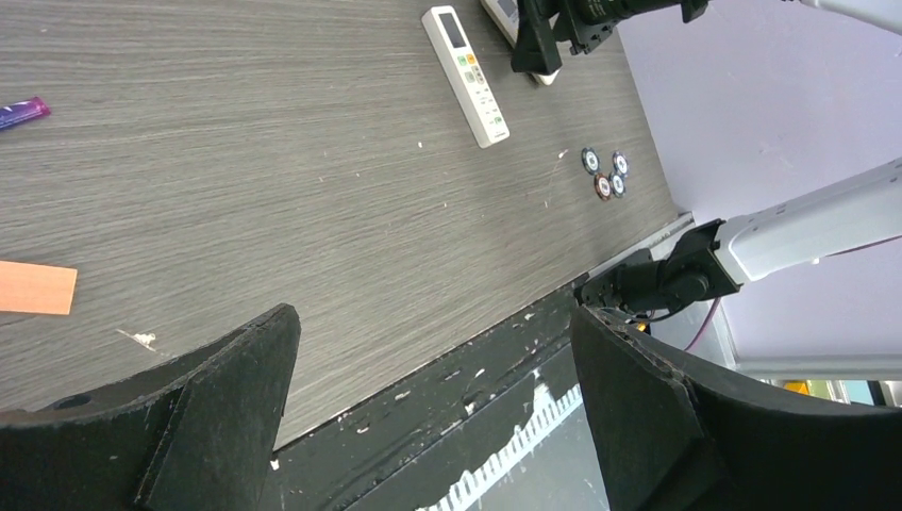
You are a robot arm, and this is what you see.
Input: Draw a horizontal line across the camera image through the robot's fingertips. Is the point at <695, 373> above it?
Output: no
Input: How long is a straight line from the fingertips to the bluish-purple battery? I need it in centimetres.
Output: 27.0
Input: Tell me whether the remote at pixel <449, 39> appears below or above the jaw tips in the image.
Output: above
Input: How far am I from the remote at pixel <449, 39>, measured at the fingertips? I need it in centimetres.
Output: 40.0
